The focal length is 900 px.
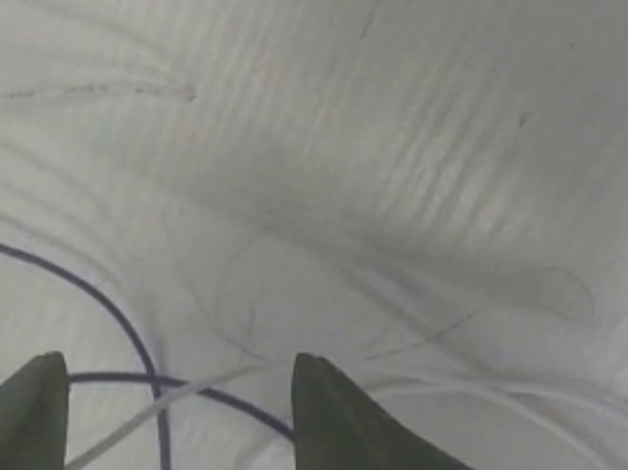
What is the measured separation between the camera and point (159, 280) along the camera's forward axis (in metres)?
0.194

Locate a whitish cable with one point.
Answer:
[134, 423]

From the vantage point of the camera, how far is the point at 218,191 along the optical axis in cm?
19.0

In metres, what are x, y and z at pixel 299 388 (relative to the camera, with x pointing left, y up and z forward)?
(0.003, -0.031, 0.179)

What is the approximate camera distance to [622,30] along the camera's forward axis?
172mm

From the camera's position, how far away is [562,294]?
17.7 cm

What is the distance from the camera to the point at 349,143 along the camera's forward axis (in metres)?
0.183

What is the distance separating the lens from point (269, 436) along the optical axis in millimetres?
190

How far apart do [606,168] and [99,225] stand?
10.4 centimetres

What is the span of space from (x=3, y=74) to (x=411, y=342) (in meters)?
0.110

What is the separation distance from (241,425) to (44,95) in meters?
0.087

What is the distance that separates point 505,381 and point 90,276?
0.300 feet

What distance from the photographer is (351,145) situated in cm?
18.3

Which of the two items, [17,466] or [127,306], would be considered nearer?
[17,466]

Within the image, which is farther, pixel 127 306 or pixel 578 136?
pixel 127 306

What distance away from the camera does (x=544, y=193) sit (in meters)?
0.176

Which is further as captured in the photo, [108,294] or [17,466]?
[108,294]

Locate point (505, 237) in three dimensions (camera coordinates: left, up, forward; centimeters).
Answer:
(-3.6, 0.0, 17.8)
